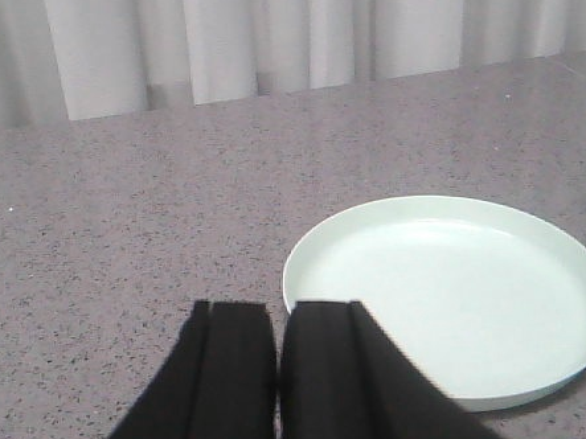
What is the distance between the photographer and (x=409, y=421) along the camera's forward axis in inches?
3.09

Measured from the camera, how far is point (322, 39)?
0.686 m

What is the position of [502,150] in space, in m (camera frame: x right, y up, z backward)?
(0.177, 0.059, -0.554)

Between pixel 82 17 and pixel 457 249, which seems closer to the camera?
pixel 457 249

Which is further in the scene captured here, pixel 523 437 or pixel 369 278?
pixel 369 278

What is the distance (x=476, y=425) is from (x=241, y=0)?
2.091 ft

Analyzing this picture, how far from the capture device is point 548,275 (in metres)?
0.398

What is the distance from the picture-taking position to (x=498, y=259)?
0.417 meters

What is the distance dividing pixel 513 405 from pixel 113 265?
0.270 meters

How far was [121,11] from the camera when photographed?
64.5cm

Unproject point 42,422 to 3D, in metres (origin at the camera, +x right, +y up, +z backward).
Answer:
(-0.126, -0.102, -0.331)

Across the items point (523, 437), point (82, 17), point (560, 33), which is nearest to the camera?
point (523, 437)

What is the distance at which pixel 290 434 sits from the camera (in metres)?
0.085

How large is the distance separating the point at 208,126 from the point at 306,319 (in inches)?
21.64

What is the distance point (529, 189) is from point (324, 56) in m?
0.293

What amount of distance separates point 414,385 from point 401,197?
0.375 m

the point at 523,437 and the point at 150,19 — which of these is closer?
the point at 523,437

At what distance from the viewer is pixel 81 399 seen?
1.125ft

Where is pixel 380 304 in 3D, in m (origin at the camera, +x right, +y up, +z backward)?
(0.052, -0.050, -0.388)

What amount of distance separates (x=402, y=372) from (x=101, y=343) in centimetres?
31.9

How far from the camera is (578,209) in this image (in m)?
0.466

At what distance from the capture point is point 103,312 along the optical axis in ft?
1.323

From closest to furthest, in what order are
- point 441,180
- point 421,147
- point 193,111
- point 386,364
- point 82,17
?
1. point 386,364
2. point 441,180
3. point 421,147
4. point 82,17
5. point 193,111
